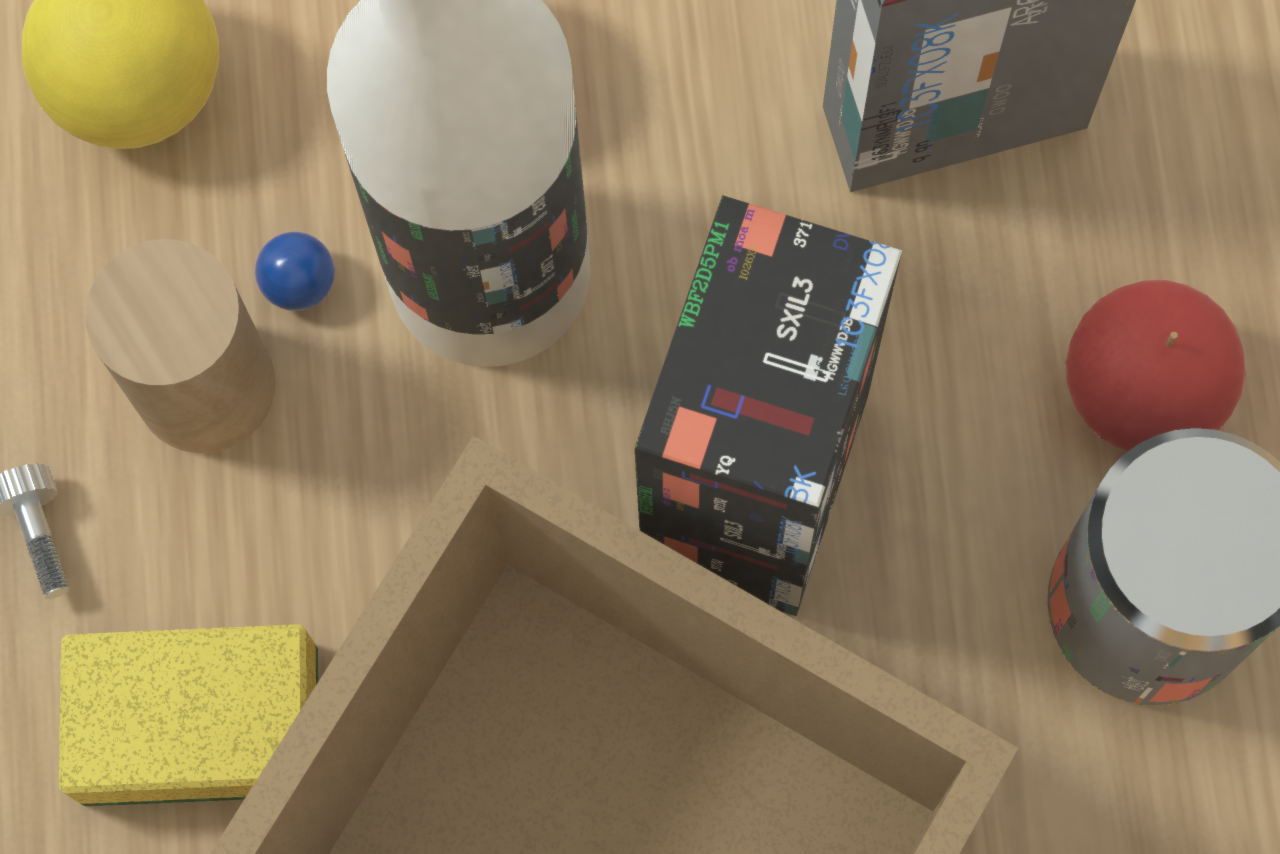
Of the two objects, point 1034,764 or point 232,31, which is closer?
point 1034,764

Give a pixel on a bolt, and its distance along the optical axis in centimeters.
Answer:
[32,521], 99.1 centimeters

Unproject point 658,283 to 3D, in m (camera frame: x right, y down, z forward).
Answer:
(0.007, -0.054, 1.029)

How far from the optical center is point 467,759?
97.9 cm

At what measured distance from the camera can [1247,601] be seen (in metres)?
0.88

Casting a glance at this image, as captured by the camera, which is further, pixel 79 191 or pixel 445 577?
pixel 79 191

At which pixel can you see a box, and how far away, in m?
[762, 397], 0.844 m

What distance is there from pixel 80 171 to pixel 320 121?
93mm

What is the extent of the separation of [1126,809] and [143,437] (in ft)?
1.25

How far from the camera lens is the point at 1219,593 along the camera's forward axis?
0.88 meters

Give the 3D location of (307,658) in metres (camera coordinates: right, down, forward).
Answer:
(-0.116, 0.081, 0.962)

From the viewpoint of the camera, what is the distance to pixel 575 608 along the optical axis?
3.259ft

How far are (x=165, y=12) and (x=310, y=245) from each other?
0.322ft

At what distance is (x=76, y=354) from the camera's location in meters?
1.02

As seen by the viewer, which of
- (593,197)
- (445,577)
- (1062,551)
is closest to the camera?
(445,577)

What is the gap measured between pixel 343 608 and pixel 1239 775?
326 mm

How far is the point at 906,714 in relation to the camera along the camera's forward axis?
2.832 feet

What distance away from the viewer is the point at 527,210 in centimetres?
88.1

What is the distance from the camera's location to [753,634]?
0.87m
